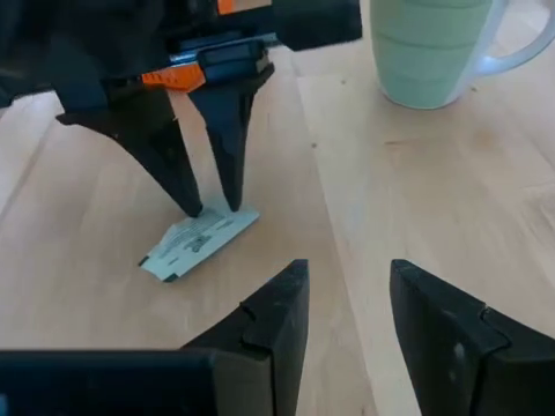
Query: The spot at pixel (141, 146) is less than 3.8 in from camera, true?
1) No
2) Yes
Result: 1
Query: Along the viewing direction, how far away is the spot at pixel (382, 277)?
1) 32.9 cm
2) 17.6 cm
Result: 2
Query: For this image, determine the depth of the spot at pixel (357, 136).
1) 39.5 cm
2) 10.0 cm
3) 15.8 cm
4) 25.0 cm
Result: 4
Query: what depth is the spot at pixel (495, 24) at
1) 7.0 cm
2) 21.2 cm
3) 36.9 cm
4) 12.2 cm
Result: 2
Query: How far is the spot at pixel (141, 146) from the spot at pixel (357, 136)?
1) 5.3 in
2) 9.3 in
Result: 1
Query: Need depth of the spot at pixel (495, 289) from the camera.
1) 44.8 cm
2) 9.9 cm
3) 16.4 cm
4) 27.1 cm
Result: 3
